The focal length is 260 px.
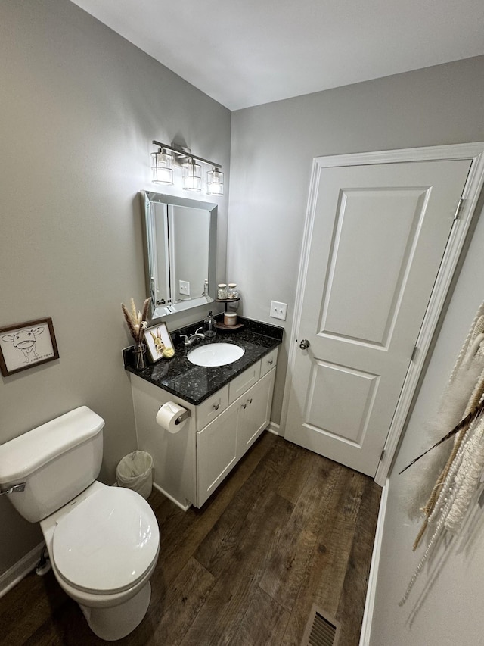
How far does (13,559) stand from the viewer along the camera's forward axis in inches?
48.5

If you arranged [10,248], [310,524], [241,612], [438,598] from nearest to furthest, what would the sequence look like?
[438,598] < [10,248] < [241,612] < [310,524]

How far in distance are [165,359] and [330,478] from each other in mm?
1412

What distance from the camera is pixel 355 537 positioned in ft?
4.91

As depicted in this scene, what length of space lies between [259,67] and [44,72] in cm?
95

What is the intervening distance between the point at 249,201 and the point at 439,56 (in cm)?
111

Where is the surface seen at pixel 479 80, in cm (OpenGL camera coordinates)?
(104, 106, -115)

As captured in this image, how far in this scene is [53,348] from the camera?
118cm

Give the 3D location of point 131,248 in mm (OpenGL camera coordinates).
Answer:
(-586, 398, -1396)

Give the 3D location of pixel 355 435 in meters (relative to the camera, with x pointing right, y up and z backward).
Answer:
(0.80, -0.79, -1.83)

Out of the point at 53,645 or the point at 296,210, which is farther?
the point at 296,210

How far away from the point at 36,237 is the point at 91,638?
1654 mm

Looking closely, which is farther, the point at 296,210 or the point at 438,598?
the point at 296,210

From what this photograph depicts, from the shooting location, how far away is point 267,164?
1.72m

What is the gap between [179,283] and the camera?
171 cm

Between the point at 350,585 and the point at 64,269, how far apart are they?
202 cm

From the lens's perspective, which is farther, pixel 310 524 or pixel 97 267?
pixel 310 524

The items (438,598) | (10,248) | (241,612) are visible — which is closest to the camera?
(438,598)

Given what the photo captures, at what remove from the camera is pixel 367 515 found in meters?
1.61

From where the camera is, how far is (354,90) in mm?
1390

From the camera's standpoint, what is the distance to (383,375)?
163 cm

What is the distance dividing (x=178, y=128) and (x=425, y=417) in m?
1.94

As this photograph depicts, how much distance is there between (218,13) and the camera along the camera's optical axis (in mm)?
1006
